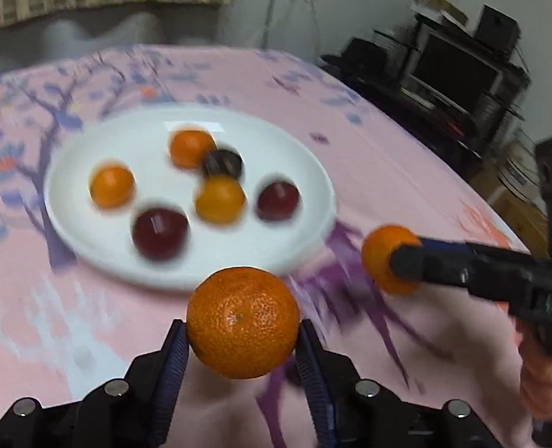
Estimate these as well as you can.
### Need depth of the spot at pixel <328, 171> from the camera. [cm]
37.1 cm.

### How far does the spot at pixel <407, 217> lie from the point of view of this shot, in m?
The camera is 0.349 m from the spot at pixel <407, 217>.

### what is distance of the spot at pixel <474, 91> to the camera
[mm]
Roughly 1136 mm from the viewpoint.

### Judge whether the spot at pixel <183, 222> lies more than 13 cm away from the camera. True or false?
true

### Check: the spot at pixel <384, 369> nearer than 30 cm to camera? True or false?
true

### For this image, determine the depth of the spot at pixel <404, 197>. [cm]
I'd estimate 37.6 cm.

